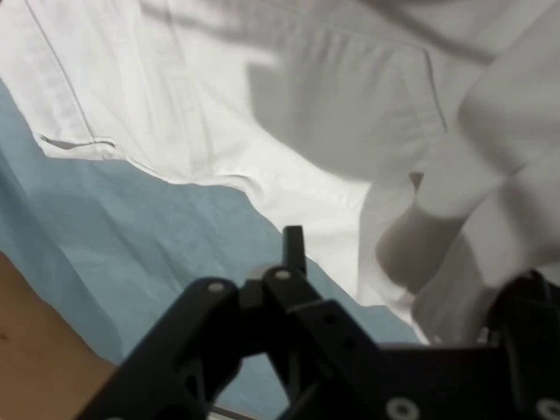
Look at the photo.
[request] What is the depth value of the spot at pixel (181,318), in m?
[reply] About 0.104 m.
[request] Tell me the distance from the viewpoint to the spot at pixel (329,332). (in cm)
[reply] About 9.1 cm.
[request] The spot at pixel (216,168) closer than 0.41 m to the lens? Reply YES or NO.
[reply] YES.
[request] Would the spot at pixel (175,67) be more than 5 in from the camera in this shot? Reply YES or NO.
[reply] YES.
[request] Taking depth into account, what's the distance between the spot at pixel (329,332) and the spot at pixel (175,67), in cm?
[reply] About 21.7 cm.
